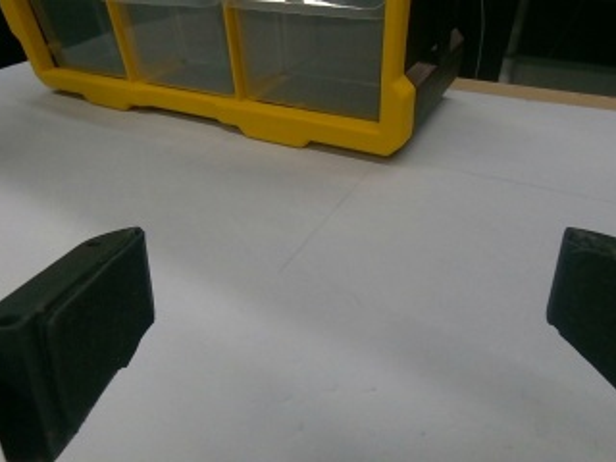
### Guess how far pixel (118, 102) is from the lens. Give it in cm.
38.9 centimeters

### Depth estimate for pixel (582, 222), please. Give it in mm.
228 millimeters

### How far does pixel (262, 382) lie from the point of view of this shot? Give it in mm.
162 millimeters

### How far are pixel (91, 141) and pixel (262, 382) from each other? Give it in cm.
27.3 centimeters

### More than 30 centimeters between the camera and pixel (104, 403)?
no

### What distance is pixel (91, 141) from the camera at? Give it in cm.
34.2 centimeters

